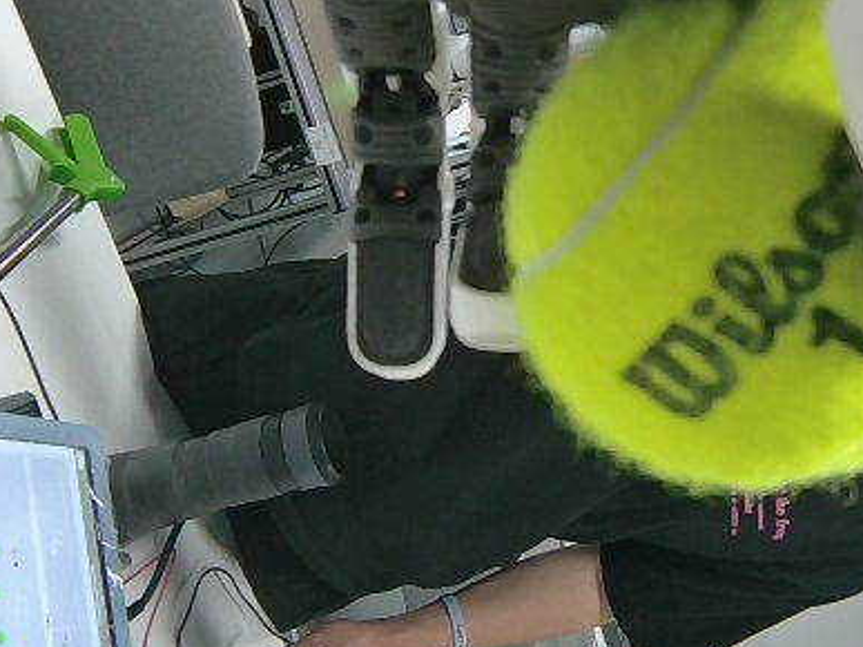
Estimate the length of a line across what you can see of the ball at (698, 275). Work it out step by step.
Actual size ≈ 5.2 cm
Opposite edges: (637, 10), (749, 491)
Size in the image = sqrt((749 - 637)^2 + (491 - 10)^2) = 494 px
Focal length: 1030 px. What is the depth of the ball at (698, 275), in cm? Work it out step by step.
Depth = focal length * actual size / size in the image = 1030 * 5.2 / 494 = 10.8 cm
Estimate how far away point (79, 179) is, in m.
0.926
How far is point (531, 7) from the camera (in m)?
0.102
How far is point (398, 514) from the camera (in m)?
1.065
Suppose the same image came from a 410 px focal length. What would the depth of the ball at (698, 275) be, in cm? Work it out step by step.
Depth = focal length * actual size / size in the image = 410 * 5.2 / 494 = 4.3 cm
